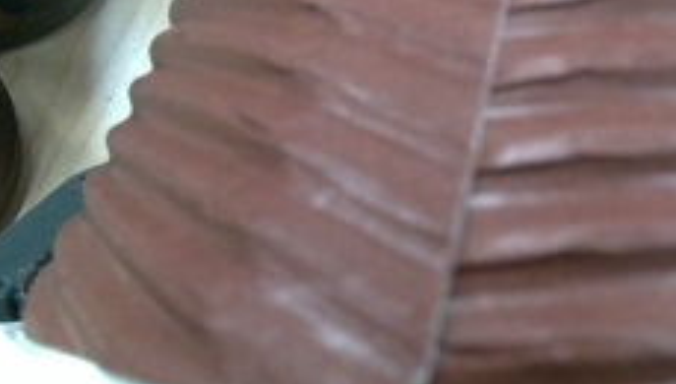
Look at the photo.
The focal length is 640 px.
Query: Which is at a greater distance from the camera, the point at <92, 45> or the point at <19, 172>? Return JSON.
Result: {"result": "point at <92, 45>"}
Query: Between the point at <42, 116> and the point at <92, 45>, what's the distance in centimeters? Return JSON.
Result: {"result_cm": 3.6}
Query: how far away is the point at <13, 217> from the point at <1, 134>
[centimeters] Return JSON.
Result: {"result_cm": 2.7}
